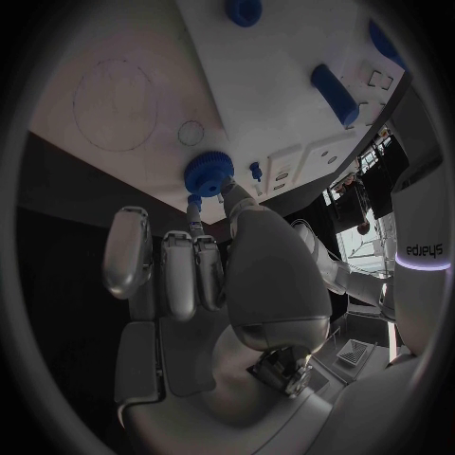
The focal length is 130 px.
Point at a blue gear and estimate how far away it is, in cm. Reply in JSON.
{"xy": [204, 175], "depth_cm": 13.3}
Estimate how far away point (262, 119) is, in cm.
9.4
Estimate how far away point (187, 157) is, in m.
0.121
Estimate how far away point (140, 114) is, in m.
0.065
